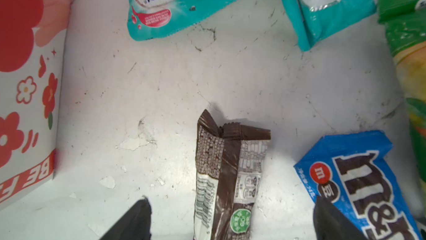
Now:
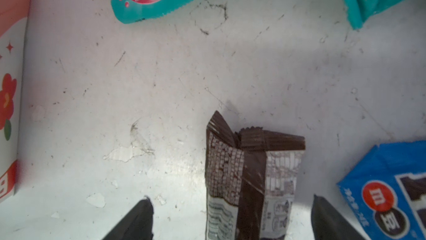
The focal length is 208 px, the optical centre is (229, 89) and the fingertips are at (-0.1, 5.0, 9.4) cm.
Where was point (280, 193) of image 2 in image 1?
[249, 170]
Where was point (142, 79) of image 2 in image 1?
[149, 84]
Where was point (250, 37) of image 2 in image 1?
[232, 54]
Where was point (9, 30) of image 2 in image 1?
[54, 38]
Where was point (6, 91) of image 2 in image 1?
[51, 87]
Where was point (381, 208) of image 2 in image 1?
[322, 181]
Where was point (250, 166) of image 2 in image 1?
[228, 150]
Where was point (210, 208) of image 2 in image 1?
[199, 182]
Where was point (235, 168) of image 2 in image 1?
[217, 151]
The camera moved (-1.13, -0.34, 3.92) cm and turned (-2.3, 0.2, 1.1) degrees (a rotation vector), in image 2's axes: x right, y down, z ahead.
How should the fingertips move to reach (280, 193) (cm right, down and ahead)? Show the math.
Same point in image 1: (249, 170)
Lens distortion: small
With the camera's turn undone = (249, 170) rotated by (2.3, -0.2, -1.1) degrees = (249, 160)
Shift in y = 160 - 193 = -33 px
Pixels from centre = 160 - 89 = 71 px
Depth = (focal length * move down - pixels from centre * move ahead) / shift = (208 * (-0.34) - 71 * 3.92) / (-33) = (-70.72 - 278.32) / (-33) = -349.04 / (-33) = 10.6 cm
Right of the camera ~ 2.6 cm
Down from the camera ~ 5.0 cm
Offset = (right, down, depth) - fingertips = (2.6, 5.0, 10.6) - (-0.1, 5.0, 9.4) = (2.7, 0.0, 1.2) cm
Would closing now pinch that exact spot? maybe
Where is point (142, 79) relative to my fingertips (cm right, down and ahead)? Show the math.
Same point in image 1: (149, 84)
Lens distortion: small
With the camera's turn undone = (149, 84) rotated by (2.3, -0.2, -1.1) degrees = (148, 77)
Shift in x = 148 - 142 = 6 px, too small to triangulate
Depth ~ 14.7 cm
Right of the camera = (x - centre x) * depth / focal length = (142 - 229) * 14.7 / 208 = -6.1 cm
Down from the camera = (y - centre y) * depth / focal length = (79 - 89) * 14.7 / 208 = -0.7 cm
Offset = (right, down, depth) - fingertips = (-6.1, -0.7, 14.7) - (-0.1, 5.0, 9.4) = (-6.0, -5.7, 5.3) cm
Would closing now pinch that exact spot? no
